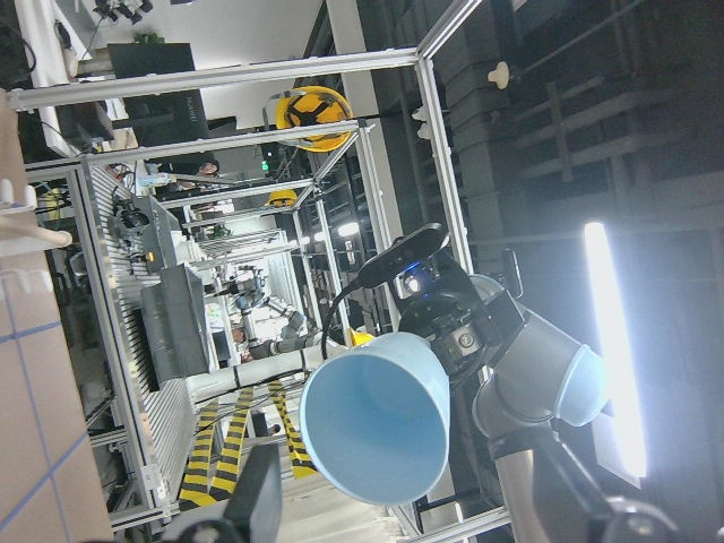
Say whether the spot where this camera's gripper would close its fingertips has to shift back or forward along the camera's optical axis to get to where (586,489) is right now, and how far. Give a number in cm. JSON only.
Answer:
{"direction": "back", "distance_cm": 3.9}

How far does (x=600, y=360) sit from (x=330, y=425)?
30.7 centimetres

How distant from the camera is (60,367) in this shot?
1035 millimetres

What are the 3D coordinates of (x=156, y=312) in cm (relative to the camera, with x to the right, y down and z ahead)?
(-71.2, 13.4, 179.2)

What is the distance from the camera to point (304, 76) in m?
1.189

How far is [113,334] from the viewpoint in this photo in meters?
1.565

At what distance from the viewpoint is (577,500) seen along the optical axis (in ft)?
0.398

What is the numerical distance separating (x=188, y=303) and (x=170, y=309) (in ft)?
0.203

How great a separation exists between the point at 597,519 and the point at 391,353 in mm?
226

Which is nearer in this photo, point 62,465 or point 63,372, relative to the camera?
point 62,465

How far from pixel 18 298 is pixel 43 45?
1.235m

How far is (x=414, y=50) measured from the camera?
1222 mm

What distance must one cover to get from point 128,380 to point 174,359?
230mm

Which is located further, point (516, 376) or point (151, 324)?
point (151, 324)

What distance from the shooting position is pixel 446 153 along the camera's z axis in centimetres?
125.6

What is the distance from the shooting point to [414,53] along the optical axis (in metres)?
1.222

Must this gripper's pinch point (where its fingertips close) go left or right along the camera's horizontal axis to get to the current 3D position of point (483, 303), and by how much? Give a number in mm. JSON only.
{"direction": "right", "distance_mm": 87}

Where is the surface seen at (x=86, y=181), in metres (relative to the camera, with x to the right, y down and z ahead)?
(-0.845, -0.279, 1.590)

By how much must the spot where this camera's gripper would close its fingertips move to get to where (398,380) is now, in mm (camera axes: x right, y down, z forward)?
(13, 23, 233)

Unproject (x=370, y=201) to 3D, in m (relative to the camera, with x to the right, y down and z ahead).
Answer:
(0.020, -0.269, 1.969)

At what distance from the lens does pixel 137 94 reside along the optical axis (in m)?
1.107

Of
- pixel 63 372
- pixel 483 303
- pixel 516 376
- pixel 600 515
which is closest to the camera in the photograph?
pixel 600 515

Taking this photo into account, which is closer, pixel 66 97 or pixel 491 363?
pixel 491 363

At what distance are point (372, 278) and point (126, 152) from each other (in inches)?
56.52

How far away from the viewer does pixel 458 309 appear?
427 mm

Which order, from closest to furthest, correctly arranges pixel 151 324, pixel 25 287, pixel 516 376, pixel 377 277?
pixel 377 277 < pixel 516 376 < pixel 25 287 < pixel 151 324

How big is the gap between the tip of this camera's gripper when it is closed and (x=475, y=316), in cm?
27.9
